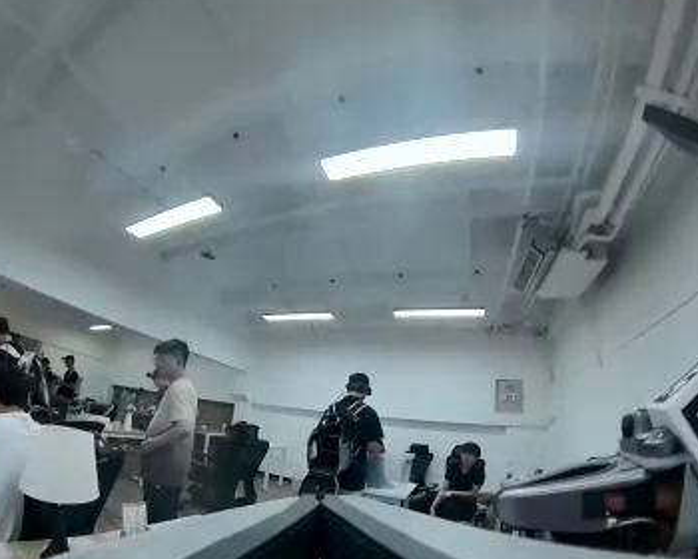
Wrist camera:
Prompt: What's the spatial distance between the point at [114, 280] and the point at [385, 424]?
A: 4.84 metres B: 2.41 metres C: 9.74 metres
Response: A

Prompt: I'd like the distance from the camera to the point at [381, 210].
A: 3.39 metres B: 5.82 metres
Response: A

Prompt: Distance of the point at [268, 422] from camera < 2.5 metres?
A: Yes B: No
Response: B

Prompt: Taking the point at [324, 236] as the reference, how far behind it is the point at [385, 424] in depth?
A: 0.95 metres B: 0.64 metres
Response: A

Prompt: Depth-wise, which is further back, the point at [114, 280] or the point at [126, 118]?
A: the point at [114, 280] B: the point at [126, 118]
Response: A

